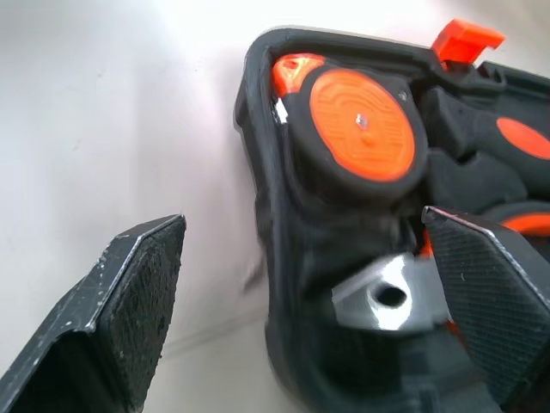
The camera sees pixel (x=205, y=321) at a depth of 10.6 centimetres.
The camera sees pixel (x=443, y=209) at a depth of 9.3 centimetres.
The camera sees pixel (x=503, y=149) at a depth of 15.0 centimetres.
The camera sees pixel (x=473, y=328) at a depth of 7.4 centimetres.
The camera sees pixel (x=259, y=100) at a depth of 11.6 centimetres.
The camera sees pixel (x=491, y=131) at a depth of 15.2 centimetres.
